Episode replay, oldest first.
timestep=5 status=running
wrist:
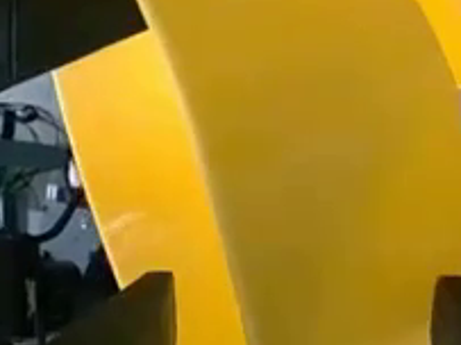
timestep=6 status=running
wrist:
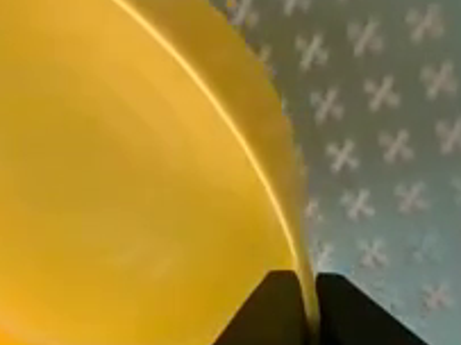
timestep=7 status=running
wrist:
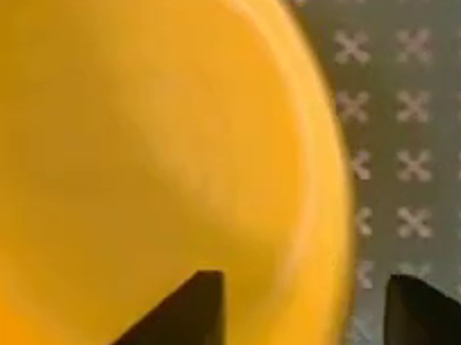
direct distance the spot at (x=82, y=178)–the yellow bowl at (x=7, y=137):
1.8 centimeters
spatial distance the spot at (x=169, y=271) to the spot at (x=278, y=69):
4.8 centimeters
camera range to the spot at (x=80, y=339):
16.0 centimeters
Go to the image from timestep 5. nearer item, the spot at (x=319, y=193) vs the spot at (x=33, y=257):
The spot at (x=319, y=193)
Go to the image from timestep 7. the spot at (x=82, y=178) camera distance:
15.3 centimeters
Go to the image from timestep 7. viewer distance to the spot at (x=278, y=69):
13.5 centimeters
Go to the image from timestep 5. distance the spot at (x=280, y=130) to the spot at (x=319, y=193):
1.1 centimeters
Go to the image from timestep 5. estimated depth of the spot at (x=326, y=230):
10.4 centimeters
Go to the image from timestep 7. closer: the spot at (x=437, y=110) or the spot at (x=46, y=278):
The spot at (x=437, y=110)
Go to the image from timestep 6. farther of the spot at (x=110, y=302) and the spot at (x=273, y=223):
The spot at (x=110, y=302)
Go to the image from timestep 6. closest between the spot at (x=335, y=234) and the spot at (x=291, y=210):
The spot at (x=291, y=210)
